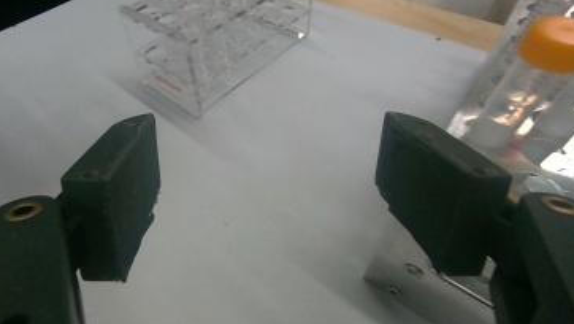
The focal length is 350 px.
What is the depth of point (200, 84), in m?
0.27
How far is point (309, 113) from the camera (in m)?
0.28
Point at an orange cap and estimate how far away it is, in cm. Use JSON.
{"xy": [549, 48], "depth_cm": 11.9}
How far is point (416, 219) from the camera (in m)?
0.09
